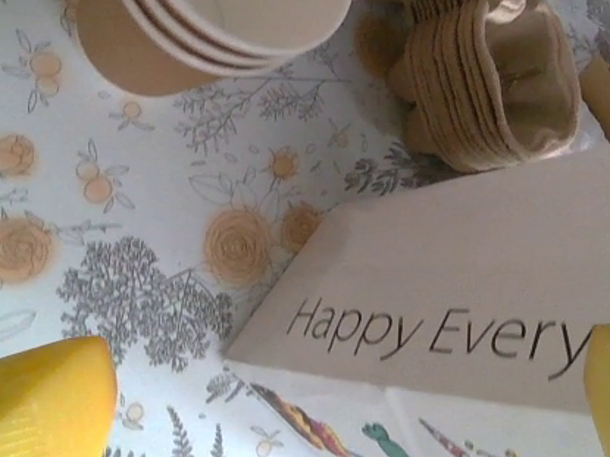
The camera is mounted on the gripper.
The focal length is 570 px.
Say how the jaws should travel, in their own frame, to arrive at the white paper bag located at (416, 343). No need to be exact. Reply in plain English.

Move the gripper 27 millimeters right, 84 millimeters down and 89 millimeters forward.

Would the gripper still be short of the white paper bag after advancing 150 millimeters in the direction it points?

No

